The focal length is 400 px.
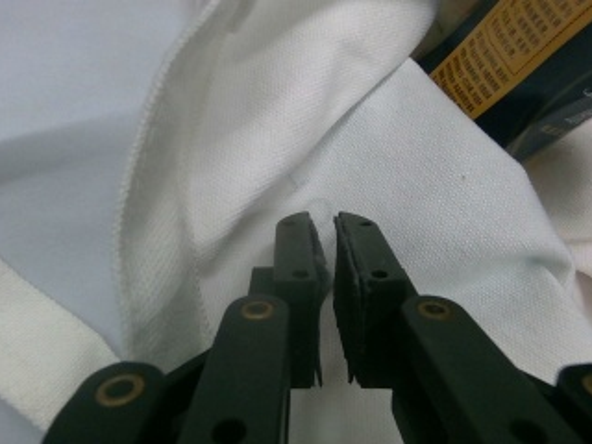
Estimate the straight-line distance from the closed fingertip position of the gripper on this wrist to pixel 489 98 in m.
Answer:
0.067

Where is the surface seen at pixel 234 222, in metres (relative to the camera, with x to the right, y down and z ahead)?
(-0.016, 0.000, 0.101)

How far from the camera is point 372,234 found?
0.092 meters

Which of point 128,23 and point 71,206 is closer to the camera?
point 71,206

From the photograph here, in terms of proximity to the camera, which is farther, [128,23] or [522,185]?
[128,23]

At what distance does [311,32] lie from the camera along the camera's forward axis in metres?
0.113

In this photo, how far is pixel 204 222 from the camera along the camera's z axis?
0.100 meters

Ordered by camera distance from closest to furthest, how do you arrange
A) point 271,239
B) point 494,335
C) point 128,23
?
point 494,335 → point 271,239 → point 128,23

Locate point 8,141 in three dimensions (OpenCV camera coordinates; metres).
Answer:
(-0.089, -0.025, 0.120)

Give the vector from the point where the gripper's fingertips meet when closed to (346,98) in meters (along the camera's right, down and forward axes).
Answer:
(0.008, -0.042, 0.000)

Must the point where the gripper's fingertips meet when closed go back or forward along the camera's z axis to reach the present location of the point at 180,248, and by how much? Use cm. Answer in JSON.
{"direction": "back", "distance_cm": 1.8}

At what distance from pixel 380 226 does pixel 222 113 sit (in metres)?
0.052

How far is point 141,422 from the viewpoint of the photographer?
0.051 metres

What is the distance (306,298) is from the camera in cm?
7.8

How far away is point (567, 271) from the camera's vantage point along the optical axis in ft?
0.305

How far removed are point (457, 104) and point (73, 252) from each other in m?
0.119

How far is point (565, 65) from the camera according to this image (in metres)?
0.102

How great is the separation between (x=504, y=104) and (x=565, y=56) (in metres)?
0.019

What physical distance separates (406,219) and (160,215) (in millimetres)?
59

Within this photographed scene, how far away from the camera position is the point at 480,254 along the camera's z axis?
100mm

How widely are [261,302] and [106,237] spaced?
0.234 feet

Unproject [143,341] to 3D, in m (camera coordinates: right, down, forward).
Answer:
(-0.034, 0.027, 0.089)

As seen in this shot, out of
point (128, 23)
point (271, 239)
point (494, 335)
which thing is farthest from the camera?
point (128, 23)

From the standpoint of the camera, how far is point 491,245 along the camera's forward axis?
106 mm

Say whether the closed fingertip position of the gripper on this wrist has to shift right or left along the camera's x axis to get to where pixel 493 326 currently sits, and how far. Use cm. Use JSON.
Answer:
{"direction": "right", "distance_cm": 3.7}

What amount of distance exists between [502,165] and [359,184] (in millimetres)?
39

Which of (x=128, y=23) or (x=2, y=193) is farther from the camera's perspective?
(x=128, y=23)
